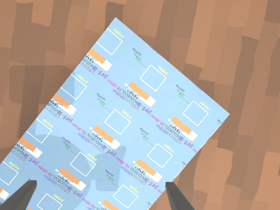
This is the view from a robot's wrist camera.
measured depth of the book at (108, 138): 23.3 centimetres
